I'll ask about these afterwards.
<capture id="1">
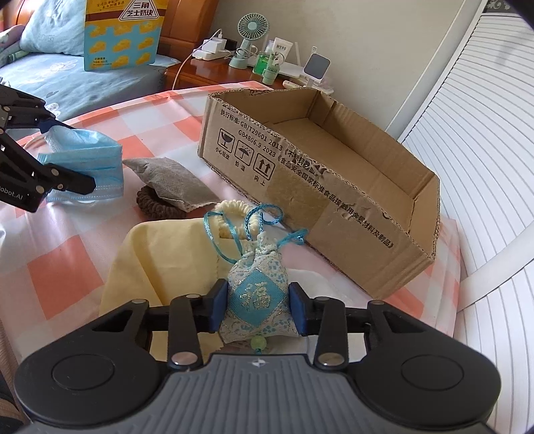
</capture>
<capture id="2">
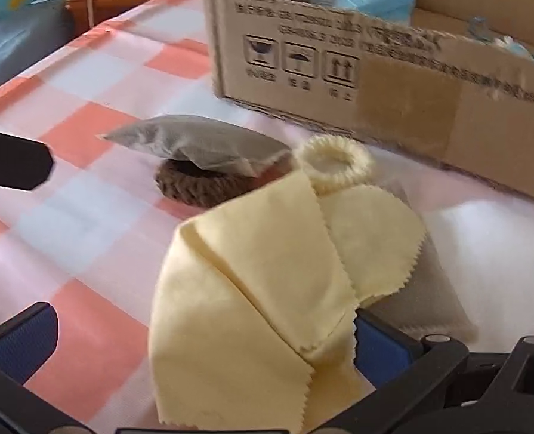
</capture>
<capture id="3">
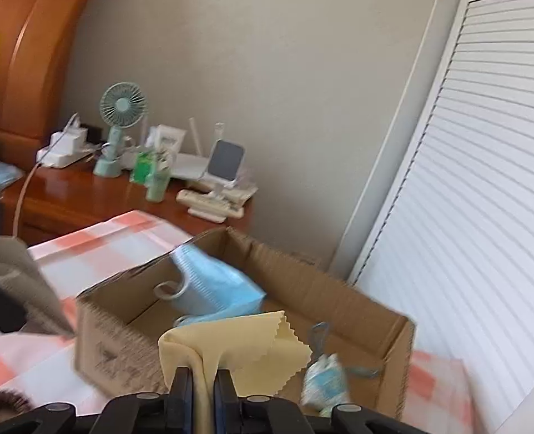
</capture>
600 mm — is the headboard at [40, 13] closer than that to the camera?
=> no
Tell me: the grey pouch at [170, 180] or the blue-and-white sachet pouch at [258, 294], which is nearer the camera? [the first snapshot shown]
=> the blue-and-white sachet pouch
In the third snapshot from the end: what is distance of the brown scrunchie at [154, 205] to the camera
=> 189 mm
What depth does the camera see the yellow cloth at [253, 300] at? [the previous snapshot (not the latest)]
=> 142 mm
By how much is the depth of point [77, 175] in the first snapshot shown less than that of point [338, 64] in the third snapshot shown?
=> 838 mm
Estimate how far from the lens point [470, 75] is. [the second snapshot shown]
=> 200 mm
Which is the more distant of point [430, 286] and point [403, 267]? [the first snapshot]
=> point [430, 286]
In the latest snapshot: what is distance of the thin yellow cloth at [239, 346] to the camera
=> 139 mm
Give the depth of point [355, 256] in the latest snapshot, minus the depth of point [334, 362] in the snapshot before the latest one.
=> 1016 mm
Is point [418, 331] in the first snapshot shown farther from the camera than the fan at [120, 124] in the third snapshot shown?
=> no
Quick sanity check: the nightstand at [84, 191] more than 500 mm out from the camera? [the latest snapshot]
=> yes
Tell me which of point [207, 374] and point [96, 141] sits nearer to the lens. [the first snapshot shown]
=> point [207, 374]
